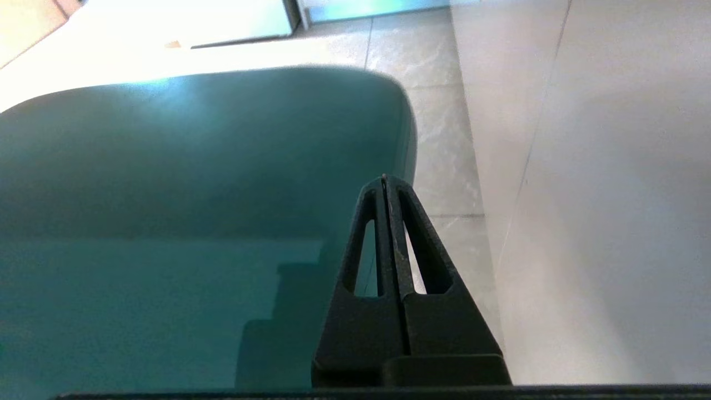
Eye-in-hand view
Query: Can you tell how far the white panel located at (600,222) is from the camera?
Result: 25.3 centimetres
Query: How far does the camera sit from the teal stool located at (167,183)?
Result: 22.3 centimetres
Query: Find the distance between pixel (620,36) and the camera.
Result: 22.5 centimetres
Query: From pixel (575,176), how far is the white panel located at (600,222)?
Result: 5.6 centimetres
